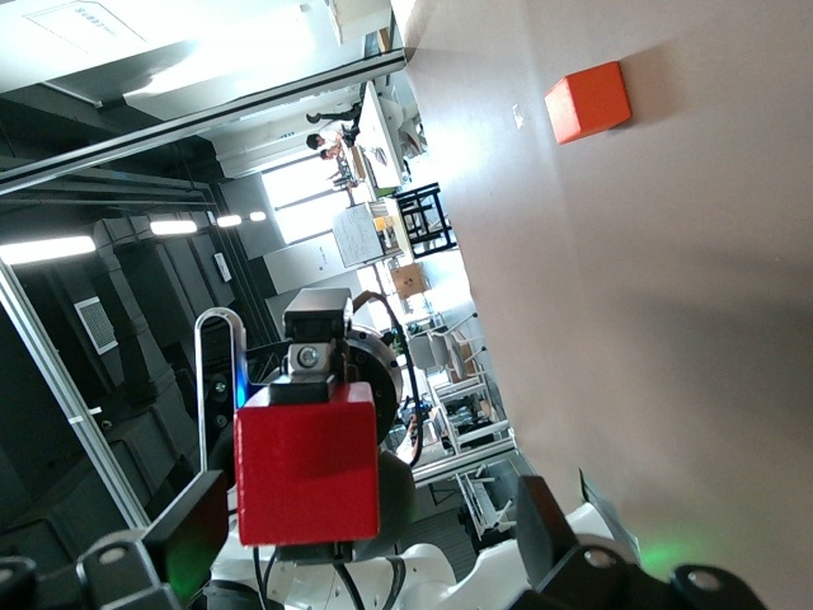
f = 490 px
- How far forward is the red block at (588, 102), measured from the fingertips along where the gripper points? A rough figure will do. Reply in plain English.
- 266 millimeters.
- How far does the red block at (588, 102) sit to either side of the jaws? A rough figure will do. Reply in plain English.
- Should be 162 millimeters to the right.
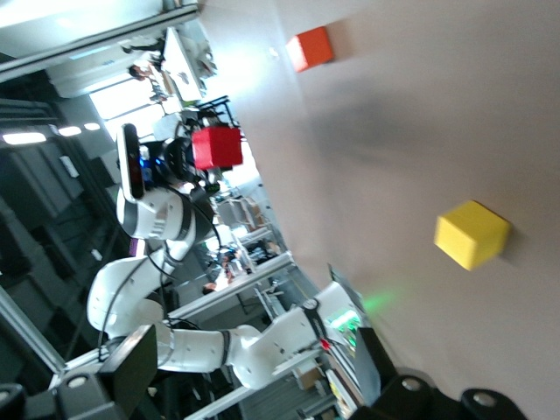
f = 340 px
- How far forward is the red block at (216, 144), measured from the fingertips along where the gripper points? A rough figure will do. Reply in plain English.
- 317 millimeters.
- How far does the red block at (216, 144) sit to either side of the jaws? A rough figure will do. Reply in plain English.
- Should be 76 millimeters to the left.
